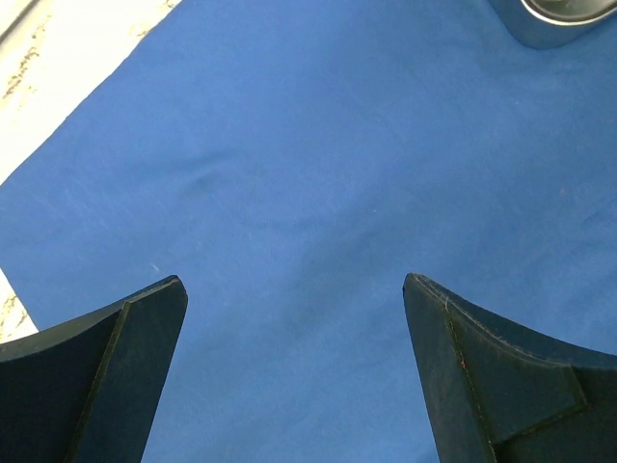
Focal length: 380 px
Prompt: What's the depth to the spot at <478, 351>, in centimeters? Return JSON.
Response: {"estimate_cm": 8.6}

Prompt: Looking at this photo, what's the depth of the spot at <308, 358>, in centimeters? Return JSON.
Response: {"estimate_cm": 27.2}

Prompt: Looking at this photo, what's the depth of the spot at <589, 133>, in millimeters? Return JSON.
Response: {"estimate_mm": 228}

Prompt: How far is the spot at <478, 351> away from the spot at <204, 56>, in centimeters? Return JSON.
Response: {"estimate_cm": 29.2}

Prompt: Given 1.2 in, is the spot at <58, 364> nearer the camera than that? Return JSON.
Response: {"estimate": false}

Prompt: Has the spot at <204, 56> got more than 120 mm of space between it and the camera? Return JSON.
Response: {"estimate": true}

